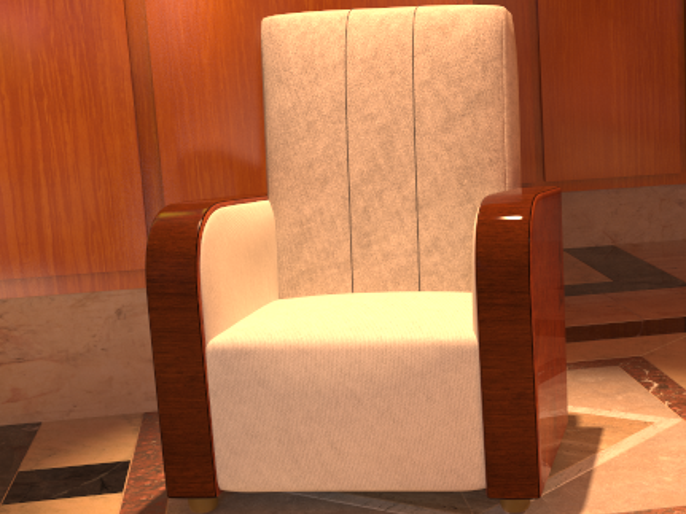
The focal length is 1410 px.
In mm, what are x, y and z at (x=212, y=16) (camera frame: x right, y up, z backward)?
(-308, 577, -3503)

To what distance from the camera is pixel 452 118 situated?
117 inches

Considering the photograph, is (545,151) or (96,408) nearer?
(96,408)

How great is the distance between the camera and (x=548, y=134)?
19.1 ft

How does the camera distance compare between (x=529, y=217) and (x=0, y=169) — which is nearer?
(x=529, y=217)

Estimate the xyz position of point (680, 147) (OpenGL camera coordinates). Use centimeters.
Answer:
(143, 47, -589)

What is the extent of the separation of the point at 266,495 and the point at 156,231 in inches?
23.1

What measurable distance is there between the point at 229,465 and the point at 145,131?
43.3 inches

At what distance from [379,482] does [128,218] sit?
1.18 metres

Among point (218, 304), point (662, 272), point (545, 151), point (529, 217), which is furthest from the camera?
point (545, 151)

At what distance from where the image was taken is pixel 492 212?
2.61m

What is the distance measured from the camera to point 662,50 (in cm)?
580

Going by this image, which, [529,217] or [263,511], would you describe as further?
[263,511]

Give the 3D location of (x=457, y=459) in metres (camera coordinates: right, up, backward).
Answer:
(0.21, -0.38, -2.63)

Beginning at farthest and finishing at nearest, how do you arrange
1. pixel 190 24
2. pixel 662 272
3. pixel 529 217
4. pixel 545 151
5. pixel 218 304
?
1. pixel 545 151
2. pixel 662 272
3. pixel 190 24
4. pixel 218 304
5. pixel 529 217

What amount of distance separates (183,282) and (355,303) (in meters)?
0.34

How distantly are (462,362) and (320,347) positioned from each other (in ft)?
0.89

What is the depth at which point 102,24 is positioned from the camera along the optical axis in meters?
3.49

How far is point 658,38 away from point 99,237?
305 centimetres

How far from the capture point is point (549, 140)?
19.1ft

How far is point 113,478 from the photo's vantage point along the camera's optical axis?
3.11 metres

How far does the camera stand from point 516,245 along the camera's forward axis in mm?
2555

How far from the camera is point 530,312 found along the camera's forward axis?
8.38 ft
